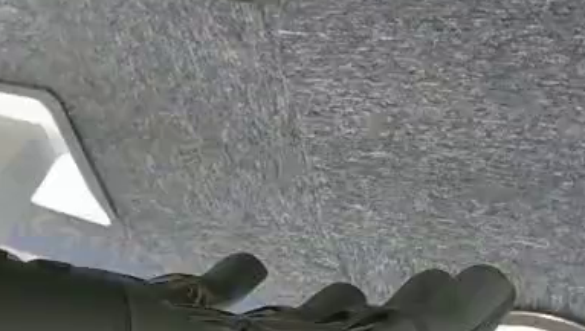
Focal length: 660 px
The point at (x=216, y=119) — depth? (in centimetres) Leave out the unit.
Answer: 101.9
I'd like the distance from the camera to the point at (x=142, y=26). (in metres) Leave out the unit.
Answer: 0.978
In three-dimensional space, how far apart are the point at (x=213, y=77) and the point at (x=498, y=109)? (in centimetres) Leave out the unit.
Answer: 41.7
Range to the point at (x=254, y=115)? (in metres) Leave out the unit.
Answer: 0.969
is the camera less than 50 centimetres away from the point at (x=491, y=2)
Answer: no
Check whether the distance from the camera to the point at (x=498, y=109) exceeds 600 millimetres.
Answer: yes
